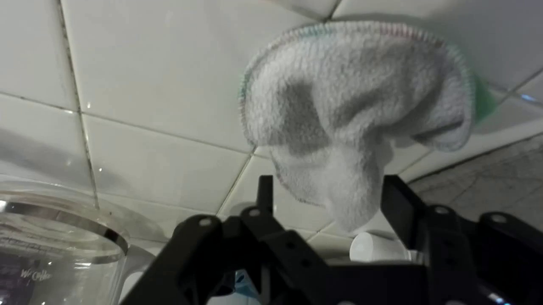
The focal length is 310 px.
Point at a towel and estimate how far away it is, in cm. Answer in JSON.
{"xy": [356, 85], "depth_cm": 13.9}
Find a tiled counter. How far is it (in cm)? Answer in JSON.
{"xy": [161, 165], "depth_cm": 23.8}
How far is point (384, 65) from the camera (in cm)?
13.5
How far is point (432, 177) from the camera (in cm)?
22.3
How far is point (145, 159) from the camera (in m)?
0.23
